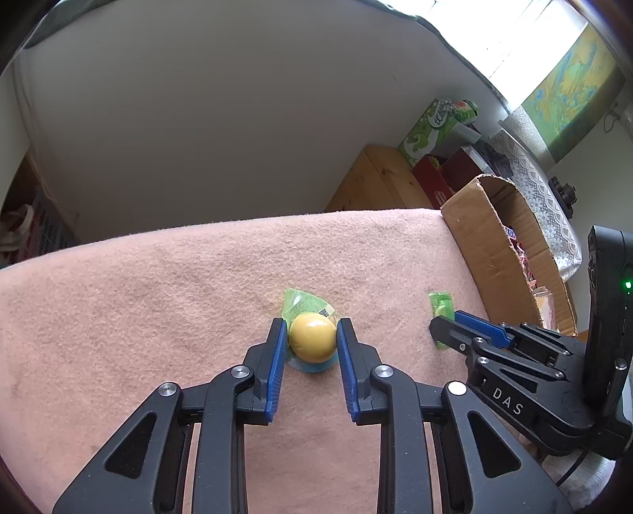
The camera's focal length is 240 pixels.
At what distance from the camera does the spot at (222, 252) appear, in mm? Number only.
142
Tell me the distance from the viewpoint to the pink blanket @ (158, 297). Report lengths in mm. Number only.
117
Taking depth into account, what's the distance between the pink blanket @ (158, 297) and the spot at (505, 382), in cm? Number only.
18.3
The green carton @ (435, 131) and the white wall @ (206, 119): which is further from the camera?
green carton
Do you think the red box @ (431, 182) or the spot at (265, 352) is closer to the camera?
spot at (265, 352)
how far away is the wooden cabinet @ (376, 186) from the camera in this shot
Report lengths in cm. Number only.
72.3
